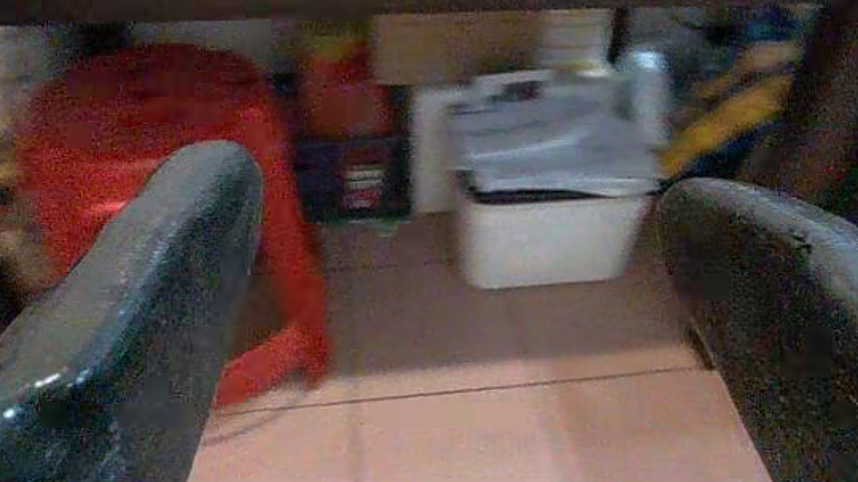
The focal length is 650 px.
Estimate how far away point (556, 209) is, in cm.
100.3
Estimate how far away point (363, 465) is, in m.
0.866
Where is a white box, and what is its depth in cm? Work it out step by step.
Position in the image: (545, 242)
Opposite edges: (456, 234), (633, 247)
Size in pixels = sqrt((633 - 456)^2 + (247 - 234)^2) = 177 px
Real size ≈ 30.1 cm
Distance from the camera = focal length * real size / size in pixels = 650 * 30.1 / 177 = 110.5 cm
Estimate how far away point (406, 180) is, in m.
1.242
